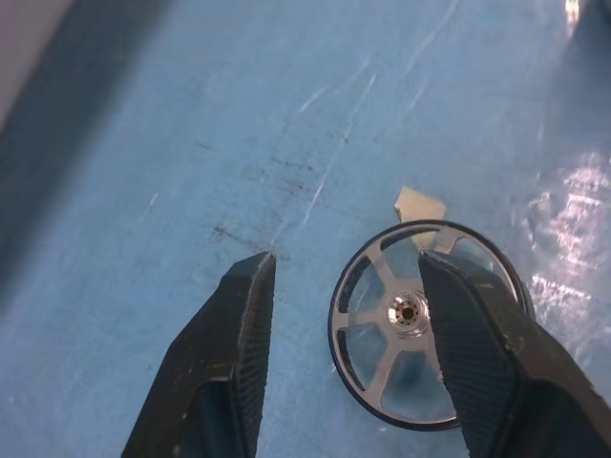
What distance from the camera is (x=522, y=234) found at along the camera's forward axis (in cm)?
17.5

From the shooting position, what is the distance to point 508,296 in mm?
75

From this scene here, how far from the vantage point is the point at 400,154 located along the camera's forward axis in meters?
0.210

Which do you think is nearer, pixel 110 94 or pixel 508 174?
pixel 508 174

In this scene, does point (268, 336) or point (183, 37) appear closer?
point (268, 336)

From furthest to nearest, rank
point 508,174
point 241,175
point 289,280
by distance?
point 241,175 > point 289,280 > point 508,174

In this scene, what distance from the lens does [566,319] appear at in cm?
15.9

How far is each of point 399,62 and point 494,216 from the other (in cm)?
11.1

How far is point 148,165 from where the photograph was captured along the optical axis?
11.36 inches

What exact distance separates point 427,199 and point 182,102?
0.205 meters

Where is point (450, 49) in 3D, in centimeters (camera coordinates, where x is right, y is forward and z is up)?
(8.3, 21.5, 10.6)

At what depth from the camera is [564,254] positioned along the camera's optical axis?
166 millimetres

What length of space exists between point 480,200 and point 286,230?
0.107 m

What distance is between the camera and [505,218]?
17.9 cm

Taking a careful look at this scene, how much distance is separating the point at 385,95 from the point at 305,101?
0.172 ft

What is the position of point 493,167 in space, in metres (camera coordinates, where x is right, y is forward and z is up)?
(0.094, 0.188, 0.033)

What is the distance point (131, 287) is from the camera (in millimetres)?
263
